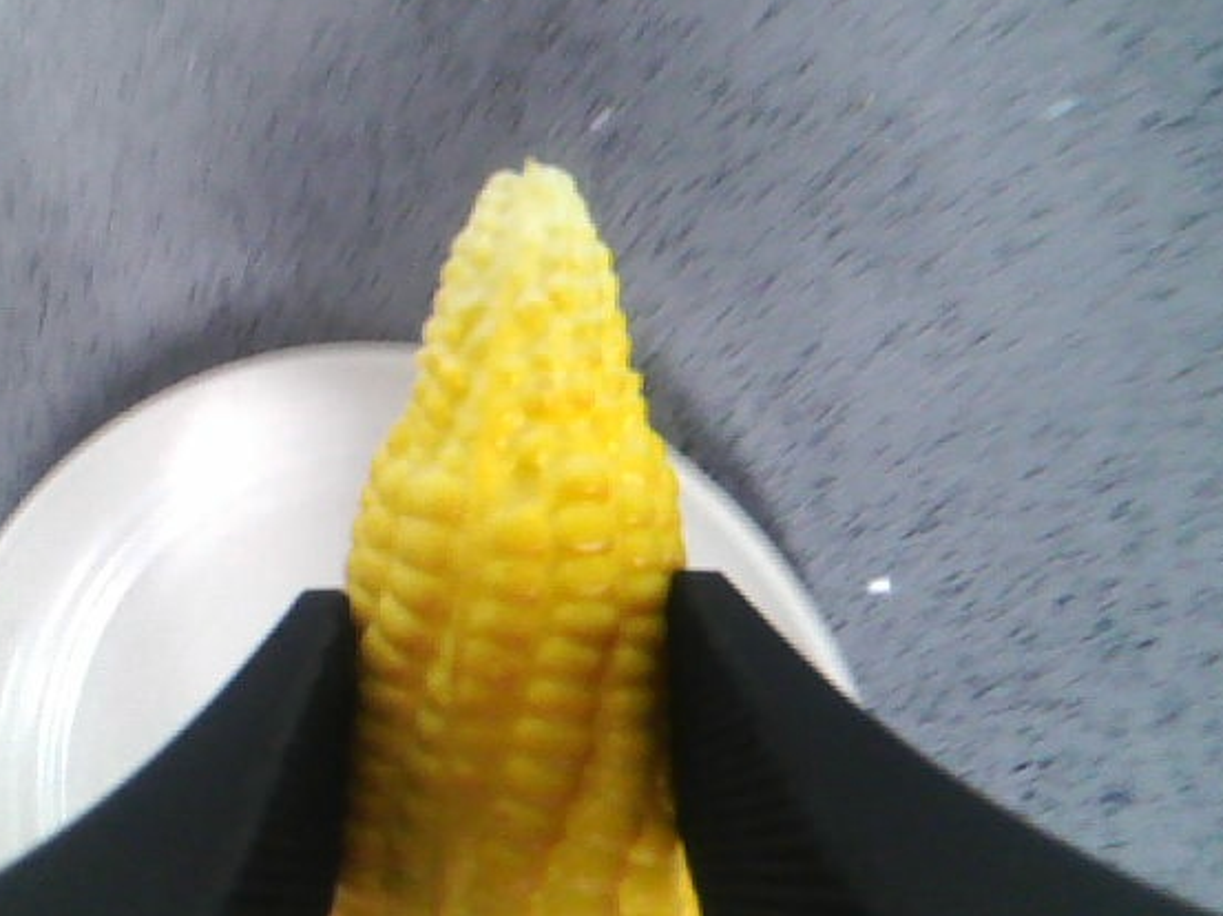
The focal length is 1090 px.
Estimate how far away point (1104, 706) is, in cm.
22.8
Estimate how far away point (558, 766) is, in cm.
10.4
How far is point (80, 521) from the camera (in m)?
0.244
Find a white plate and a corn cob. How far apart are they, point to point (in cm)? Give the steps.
White plate: at (140, 574), depth ≈ 24.6 cm
Corn cob: at (518, 536), depth ≈ 10.5 cm
Gap across the image ≈ 8.9 cm
Depth gap = 24.6 - 10.5 = 14.1 cm
Total distance = √(gap across the image² + depth gap²) = √(8.9² + 14.1²) = 16.7 cm
